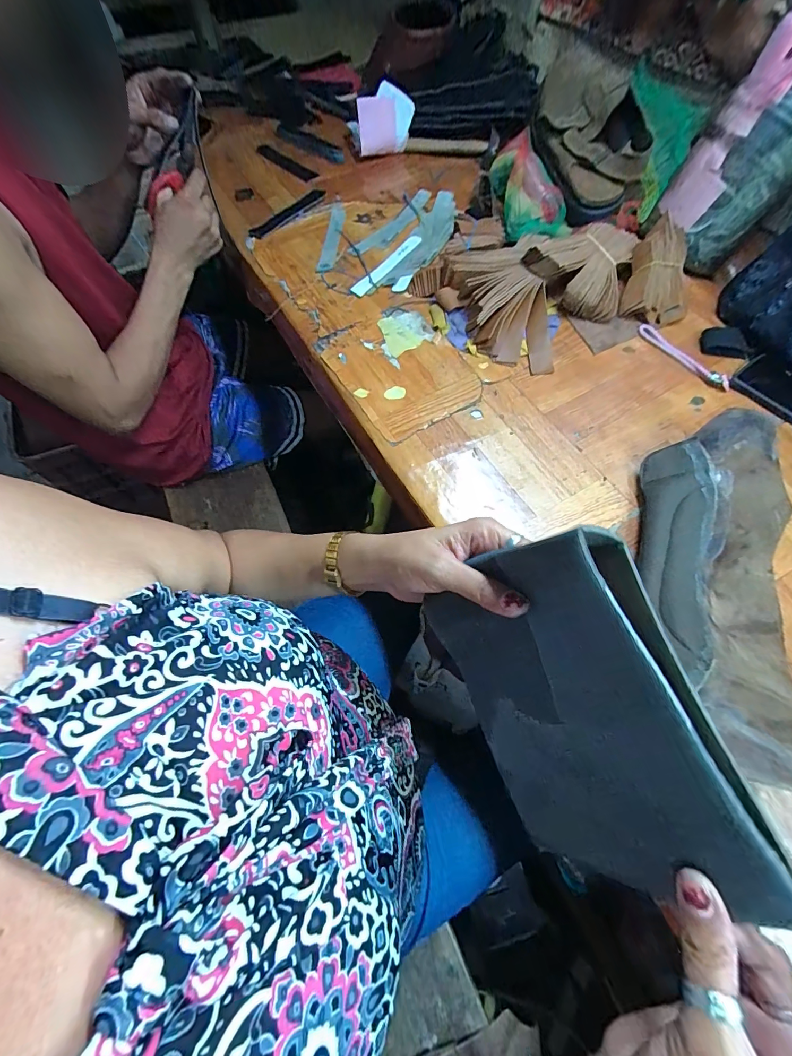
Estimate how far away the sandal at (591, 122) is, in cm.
58.8
